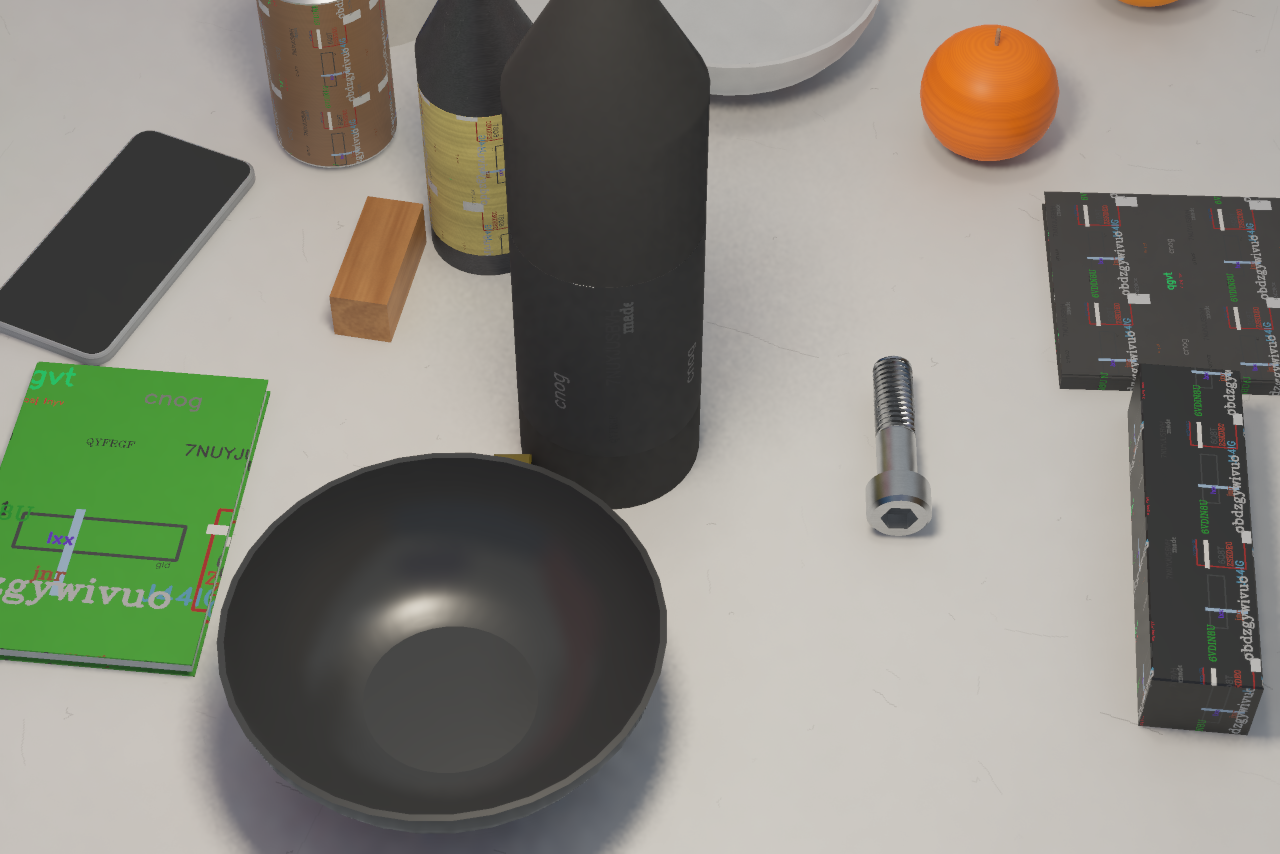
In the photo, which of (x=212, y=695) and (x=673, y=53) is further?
(x=212, y=695)

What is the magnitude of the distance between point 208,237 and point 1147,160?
20.00 inches

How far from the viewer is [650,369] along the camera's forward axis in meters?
1.084

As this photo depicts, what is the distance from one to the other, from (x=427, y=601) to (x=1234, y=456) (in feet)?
1.257

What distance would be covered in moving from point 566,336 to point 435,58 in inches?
6.97

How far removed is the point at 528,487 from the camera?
1101 millimetres

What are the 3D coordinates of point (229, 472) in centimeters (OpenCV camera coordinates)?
(-19.7, 2.2, 115.7)

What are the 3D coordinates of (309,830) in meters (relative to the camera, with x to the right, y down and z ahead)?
(-0.143, 0.175, 1.042)

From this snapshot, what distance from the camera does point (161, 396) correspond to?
3.898ft

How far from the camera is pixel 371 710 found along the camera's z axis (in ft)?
3.532

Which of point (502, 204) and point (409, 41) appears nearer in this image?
point (502, 204)

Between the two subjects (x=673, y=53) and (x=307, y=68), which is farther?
(x=307, y=68)

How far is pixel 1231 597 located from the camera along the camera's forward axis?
1.075 m

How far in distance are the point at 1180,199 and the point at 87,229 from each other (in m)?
0.578

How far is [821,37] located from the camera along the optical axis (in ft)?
4.467

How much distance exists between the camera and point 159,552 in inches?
44.33

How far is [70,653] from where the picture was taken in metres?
1.089
